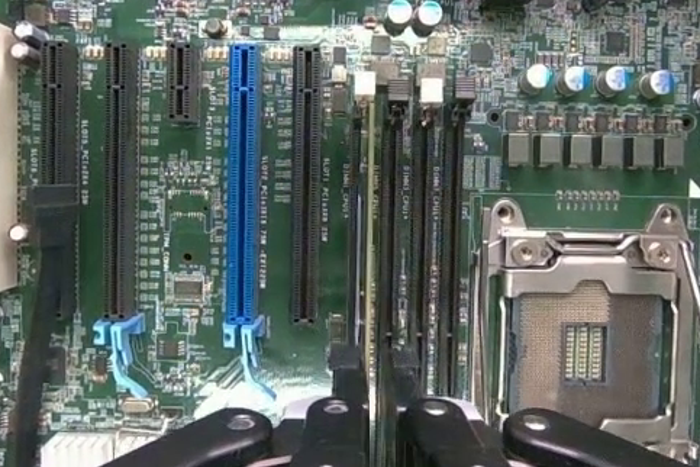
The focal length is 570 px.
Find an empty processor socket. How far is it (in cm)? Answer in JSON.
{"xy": [586, 338], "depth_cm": 19.3}
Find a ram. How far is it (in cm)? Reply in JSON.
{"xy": [373, 255], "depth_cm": 18.9}
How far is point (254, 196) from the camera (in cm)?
18.6
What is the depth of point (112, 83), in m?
0.182
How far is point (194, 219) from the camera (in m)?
0.192
